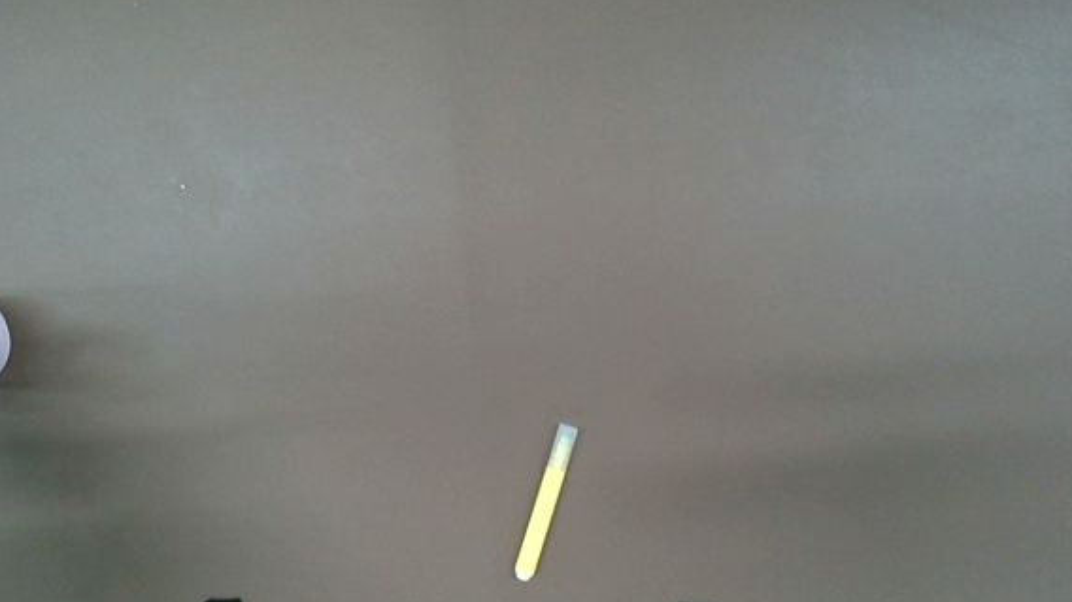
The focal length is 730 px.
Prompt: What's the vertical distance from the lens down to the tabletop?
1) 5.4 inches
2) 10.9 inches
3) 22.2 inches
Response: 3

